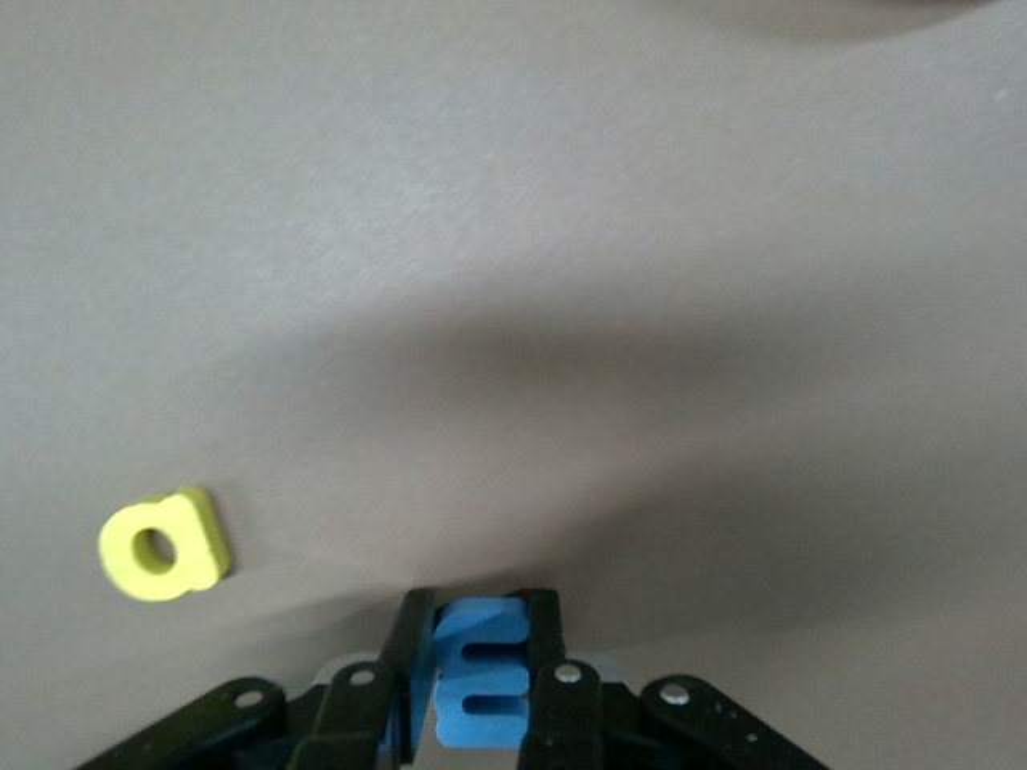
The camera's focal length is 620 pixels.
Width of the yellow letter at (183,517) please. Reply in plain English.
Answer:
Close to 1.1in.
Camera distance of the yellow letter at (183,517)? Reply in plain English.
Answer:
About 5.8in.
